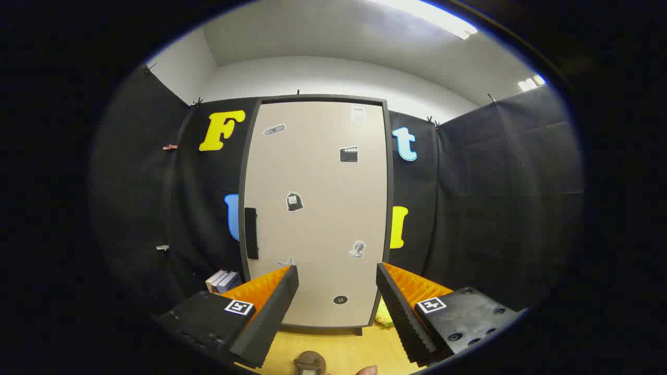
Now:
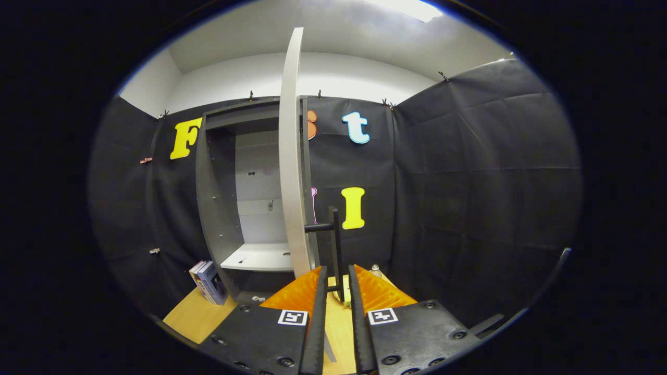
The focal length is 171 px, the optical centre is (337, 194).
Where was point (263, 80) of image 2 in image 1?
[305, 82]
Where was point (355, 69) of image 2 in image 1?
[395, 85]
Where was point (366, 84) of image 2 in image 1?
[405, 101]
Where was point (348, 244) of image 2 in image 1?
hidden
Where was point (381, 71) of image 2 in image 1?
[419, 89]
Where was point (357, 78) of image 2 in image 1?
[397, 95]
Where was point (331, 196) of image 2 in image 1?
hidden
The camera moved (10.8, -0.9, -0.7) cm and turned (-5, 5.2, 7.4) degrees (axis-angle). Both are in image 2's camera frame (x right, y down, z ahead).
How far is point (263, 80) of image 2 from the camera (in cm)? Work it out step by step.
In image 1: (305, 82)
Lens distortion: too large to triangulate
Depth ≈ 91.9 cm
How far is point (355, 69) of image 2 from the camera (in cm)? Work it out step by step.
In image 1: (395, 85)
Lens distortion: too large to triangulate
Depth ≈ 112.9 cm
